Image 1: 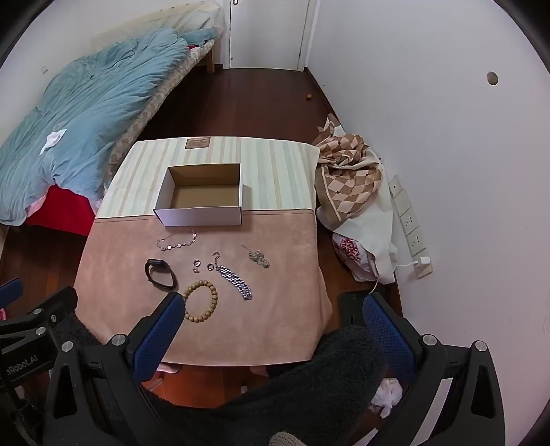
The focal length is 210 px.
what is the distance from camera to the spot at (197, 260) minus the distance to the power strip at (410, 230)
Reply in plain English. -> Something like -12.6 inches.
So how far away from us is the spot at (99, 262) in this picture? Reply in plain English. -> The spot at (99, 262) sits about 14.5 inches away.
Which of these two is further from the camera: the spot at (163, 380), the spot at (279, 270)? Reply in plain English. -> Probably the spot at (163, 380).
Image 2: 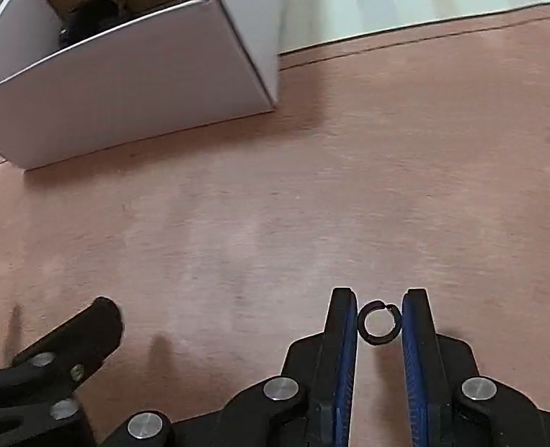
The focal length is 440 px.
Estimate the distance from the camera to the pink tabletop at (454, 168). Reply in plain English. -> Around 6.3 inches.
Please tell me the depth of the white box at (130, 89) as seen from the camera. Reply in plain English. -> The white box at (130, 89) sits about 7.4 inches away.
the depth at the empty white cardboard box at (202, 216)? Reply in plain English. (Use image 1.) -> Estimated at 16.3 inches.
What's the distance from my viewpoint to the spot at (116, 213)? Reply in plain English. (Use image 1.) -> About 17.2 inches.
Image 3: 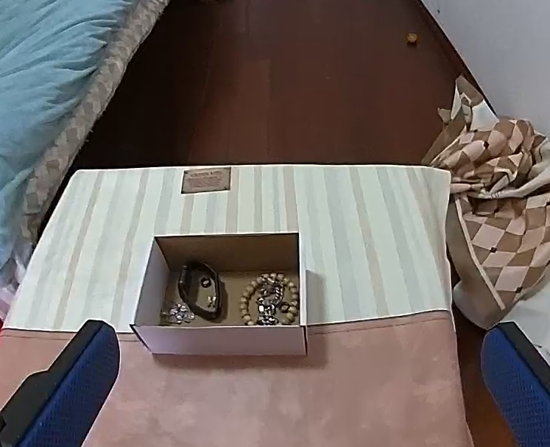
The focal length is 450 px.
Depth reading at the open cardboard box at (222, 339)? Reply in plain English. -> It's about 18.0 inches away.
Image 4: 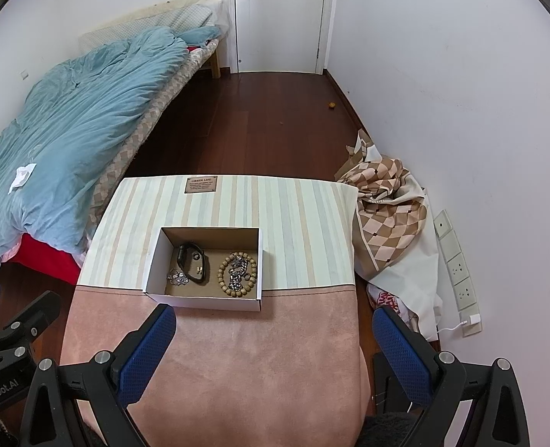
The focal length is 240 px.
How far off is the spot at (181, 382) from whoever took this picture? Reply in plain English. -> 11.5 inches or so.
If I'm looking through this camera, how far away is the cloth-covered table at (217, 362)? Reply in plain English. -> Roughly 12.5 inches from the viewpoint.
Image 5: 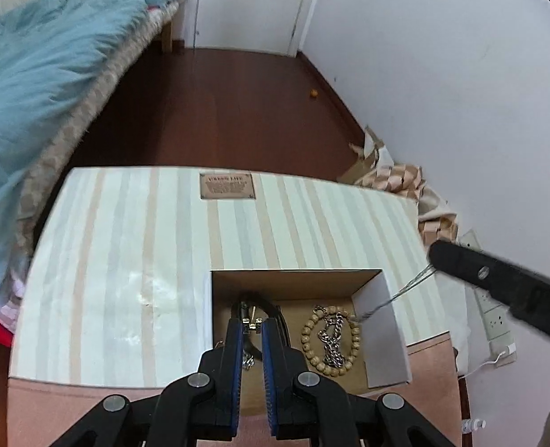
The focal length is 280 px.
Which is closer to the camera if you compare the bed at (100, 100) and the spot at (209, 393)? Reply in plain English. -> The spot at (209, 393) is closer to the camera.
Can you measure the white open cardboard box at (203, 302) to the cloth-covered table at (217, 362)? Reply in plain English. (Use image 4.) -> About 4.0 inches apart.
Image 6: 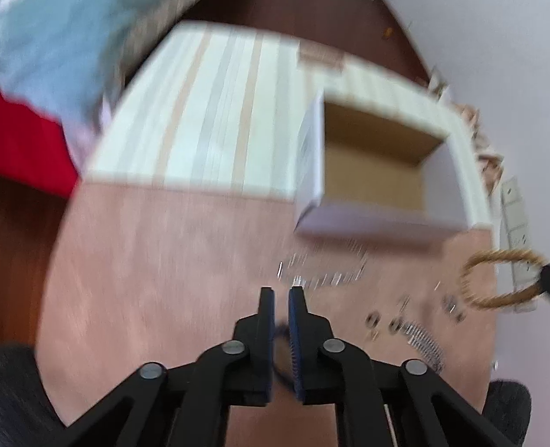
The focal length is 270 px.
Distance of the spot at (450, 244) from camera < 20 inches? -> yes
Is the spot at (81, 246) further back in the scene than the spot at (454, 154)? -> no
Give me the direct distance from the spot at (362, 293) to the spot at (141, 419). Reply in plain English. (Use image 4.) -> Roughly 32.0 inches.
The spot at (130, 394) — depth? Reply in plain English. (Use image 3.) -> Depth: 18.3 inches.
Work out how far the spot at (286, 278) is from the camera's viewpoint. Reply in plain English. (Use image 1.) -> About 16.0 inches.
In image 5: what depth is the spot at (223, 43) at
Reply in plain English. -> That's 74.3 inches.
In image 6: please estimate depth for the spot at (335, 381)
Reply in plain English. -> The camera is 2.8 inches from the spot at (335, 381).
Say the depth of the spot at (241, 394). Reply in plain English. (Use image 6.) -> Around 2.7 inches.
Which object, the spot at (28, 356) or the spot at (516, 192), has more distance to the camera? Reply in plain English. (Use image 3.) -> Probably the spot at (516, 192).
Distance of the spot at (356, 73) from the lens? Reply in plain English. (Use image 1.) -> I'd say 40.0 inches.
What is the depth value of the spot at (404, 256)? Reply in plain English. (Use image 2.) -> Approximately 6.1 inches.
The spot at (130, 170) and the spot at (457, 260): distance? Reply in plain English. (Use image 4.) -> approx 64.4 inches
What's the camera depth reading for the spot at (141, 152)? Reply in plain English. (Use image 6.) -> That's 10.0 inches.
